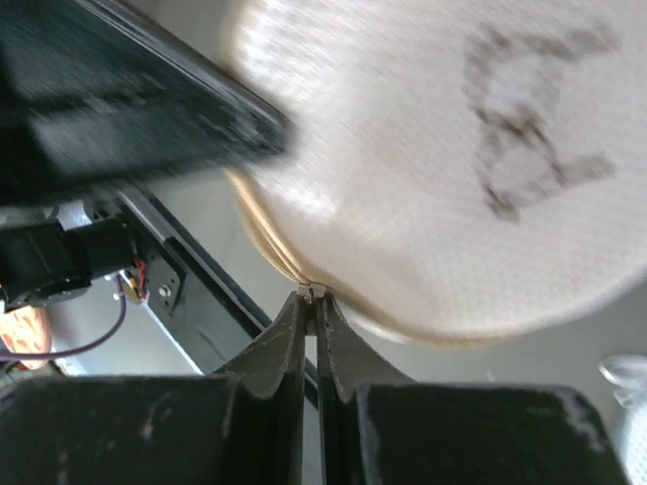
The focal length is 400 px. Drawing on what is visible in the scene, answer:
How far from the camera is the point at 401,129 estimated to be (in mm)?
120

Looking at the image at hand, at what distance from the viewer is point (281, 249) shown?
0.442 feet

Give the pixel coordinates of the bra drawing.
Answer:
(531, 121)

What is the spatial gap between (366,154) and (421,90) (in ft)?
0.080

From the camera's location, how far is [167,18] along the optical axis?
33.5 centimetres

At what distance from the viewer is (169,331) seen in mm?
496

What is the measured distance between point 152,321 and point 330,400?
54.5 centimetres

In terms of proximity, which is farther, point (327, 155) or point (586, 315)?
point (586, 315)

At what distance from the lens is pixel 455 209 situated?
0.122 meters

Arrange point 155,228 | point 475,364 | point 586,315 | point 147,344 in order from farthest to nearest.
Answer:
point 147,344 > point 155,228 > point 475,364 > point 586,315

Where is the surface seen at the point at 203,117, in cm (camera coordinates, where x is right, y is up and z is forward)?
(-3.3, 3.5, 10.9)

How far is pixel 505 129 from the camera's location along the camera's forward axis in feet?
0.370

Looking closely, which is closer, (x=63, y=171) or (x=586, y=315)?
(x=63, y=171)

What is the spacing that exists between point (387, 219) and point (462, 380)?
18.8cm

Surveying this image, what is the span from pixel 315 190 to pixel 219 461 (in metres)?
0.108

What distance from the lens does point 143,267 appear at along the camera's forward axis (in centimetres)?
47.1

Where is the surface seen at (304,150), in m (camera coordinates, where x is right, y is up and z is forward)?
(-0.006, 0.031, 0.129)

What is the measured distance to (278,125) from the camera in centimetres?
11.4
